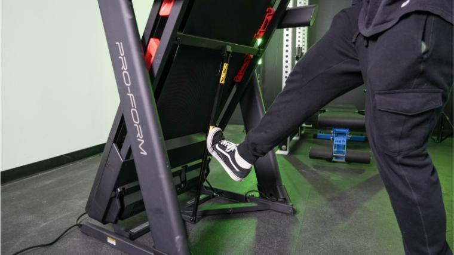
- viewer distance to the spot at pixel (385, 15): 1.13 meters
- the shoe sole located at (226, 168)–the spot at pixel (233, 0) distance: 0.79 meters
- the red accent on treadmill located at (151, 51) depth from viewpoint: 1.57 meters
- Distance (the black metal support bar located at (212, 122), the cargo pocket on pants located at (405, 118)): 1.00 meters
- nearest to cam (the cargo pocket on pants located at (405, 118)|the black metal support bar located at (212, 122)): the cargo pocket on pants
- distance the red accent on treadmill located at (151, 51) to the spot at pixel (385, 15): 0.92 meters
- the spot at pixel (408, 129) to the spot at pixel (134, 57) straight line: 1.02 meters
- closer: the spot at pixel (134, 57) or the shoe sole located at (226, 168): the spot at pixel (134, 57)
